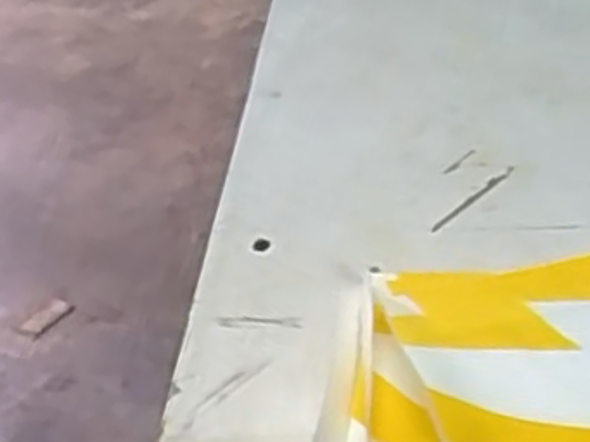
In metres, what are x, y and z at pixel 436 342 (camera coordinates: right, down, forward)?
(0.047, 0.041, 0.323)

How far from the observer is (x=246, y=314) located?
44.6 cm

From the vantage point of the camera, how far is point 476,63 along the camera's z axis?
583mm

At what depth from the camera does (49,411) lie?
4.714ft

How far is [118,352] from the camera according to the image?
4.979 ft

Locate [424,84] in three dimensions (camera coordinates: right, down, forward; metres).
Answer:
(0.077, -0.081, 0.584)

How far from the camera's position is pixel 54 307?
164.6 centimetres

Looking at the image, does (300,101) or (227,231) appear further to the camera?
(300,101)

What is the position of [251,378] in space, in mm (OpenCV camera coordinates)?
(-18, 66, 410)

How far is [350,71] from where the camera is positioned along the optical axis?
623 mm

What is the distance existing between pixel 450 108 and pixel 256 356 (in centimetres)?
21.0

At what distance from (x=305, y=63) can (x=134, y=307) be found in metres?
1.010

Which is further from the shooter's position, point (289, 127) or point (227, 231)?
point (289, 127)

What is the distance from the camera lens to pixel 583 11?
591 millimetres

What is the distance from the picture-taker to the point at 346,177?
1.720ft

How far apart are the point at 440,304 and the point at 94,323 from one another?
4.290 ft

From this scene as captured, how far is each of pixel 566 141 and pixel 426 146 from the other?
7.7cm

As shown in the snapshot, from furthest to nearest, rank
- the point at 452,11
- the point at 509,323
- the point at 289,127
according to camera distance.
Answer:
the point at 452,11, the point at 289,127, the point at 509,323

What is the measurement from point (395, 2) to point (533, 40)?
0.451 feet

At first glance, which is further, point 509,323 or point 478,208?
point 478,208

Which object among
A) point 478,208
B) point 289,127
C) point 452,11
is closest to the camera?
point 478,208

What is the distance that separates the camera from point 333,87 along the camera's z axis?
0.610m

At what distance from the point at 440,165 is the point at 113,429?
0.980m
